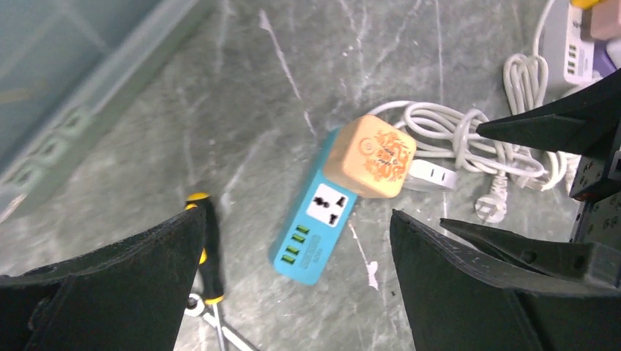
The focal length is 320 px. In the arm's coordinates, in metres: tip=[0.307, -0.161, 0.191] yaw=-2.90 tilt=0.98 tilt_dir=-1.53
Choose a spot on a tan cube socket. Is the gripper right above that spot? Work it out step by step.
Tan cube socket: at (371, 153)
Spot straight below the gripper: (254, 205)
Offset right in the image ≈ 0.082 m
Offset up in the image ≈ 0.044 m
Image right, in the arm's axes = (cos(yaw), sin(yaw)) = (cos(-2.90), sin(-2.90)) = (-0.971, -0.239)
Image up, in the arm's axes = (-sin(yaw), cos(yaw)) = (0.239, -0.971)
Move = offset right × image right + offset up × image up = 0.082 × (-0.971, -0.239) + 0.044 × (0.239, -0.971) = (-0.069, -0.062) m
New position = tip + move = (0.307, -0.161) + (-0.069, -0.062) = (0.238, -0.223) m
Length of the move = √((-0.069)² + (-0.062)²) = 0.093 m
Lined up (within 0.02 m)? 0.093 ≥ 0.02, so no
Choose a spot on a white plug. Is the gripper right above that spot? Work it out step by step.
White plug: at (430, 177)
Spot straight below the gripper: (254, 205)
Offset right in the image ≈ 0.143 m
Offset up in the image ≈ 0.026 m
Image right, in the arm's axes = (cos(yaw), sin(yaw)) = (cos(-2.90), sin(-2.90)) = (-0.971, -0.239)
Image up, in the arm's axes = (-sin(yaw), cos(yaw)) = (0.239, -0.971)
Move = offset right × image right + offset up × image up = 0.143 × (-0.971, -0.239) + 0.026 × (0.239, -0.971) = (-0.133, -0.059) m
New position = tip + move = (0.307, -0.161) + (-0.133, -0.059) = (0.174, -0.220) m
Length of the move = √((-0.133)² + (-0.059)²) = 0.145 m
Lined up (within 0.02 m)? 0.145 ≥ 0.02, so no
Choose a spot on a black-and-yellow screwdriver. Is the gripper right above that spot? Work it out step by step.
Black-and-yellow screwdriver: at (212, 277)
Spot straight below the gripper: (254, 205)
Offset right in the image ≈ -0.039 m
Offset up in the image ≈ -0.068 m
Image right, in the arm's axes = (cos(yaw), sin(yaw)) = (cos(-2.90), sin(-2.90)) = (-0.971, -0.239)
Image up, in the arm's axes = (-sin(yaw), cos(yaw)) = (0.239, -0.971)
Move = offset right × image right + offset up × image up = -0.039 × (-0.971, -0.239) + (-0.068) × (0.239, -0.971) = (0.022, 0.075) m
New position = tip + move = (0.307, -0.161) + (0.022, 0.075) = (0.329, -0.086) m
Length of the move = √(0.022² + 0.075²) = 0.078 m
Lined up (within 0.02 m)? 0.078 ≥ 0.02, so no
